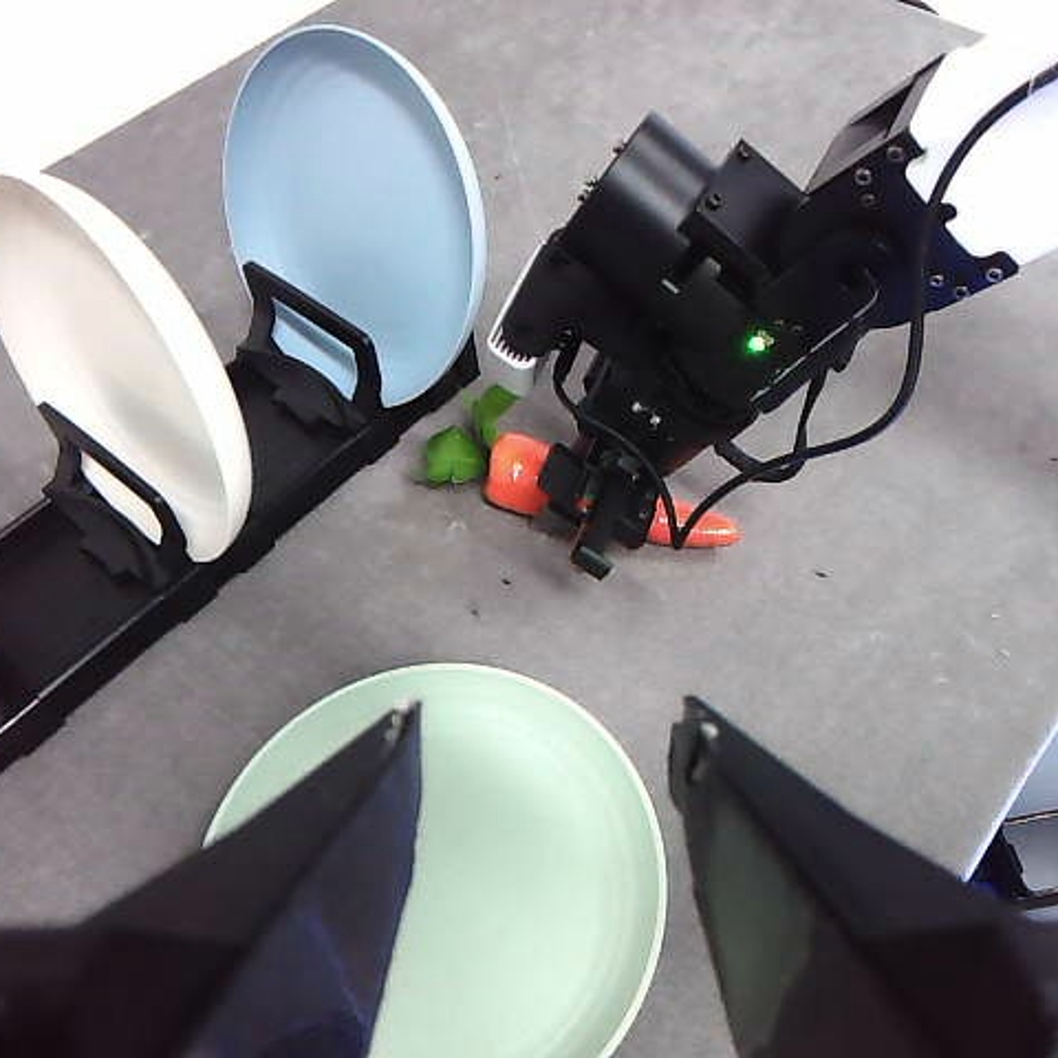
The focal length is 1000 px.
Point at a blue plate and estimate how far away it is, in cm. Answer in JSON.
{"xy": [360, 210], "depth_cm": 55.8}
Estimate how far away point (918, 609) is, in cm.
51.5
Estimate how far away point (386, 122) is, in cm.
52.7
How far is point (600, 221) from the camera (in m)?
0.36
